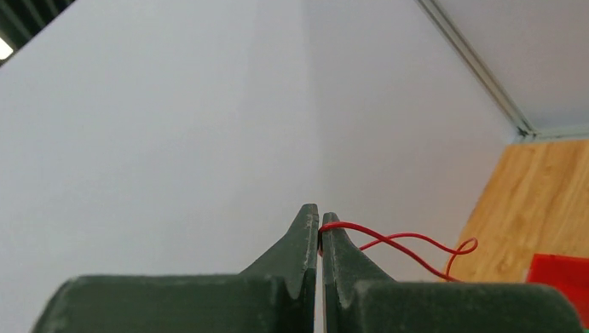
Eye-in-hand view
1. Range to the spot at [135, 187] (cm)? Number only.
63.1
2. How far into the scene is the spot at [332, 268], counting from the camera (cm)? Number only.
8.5
3. How far off is the spot at [73, 269] from whoever took this picture (cm)? Number only.
59.6
4. How far away from the viewer does the spot at [197, 207] sit (cm)? Number only.
67.0
5. distance from camera to the spot at [324, 193] (cm)? Number only.
77.0
6. What's the range from the camera to the spot at [257, 152] (cm)? Number only.
71.5
7. If I'm looking through this camera, how far away is the spot at [25, 278] (cm)? Number only.
57.2
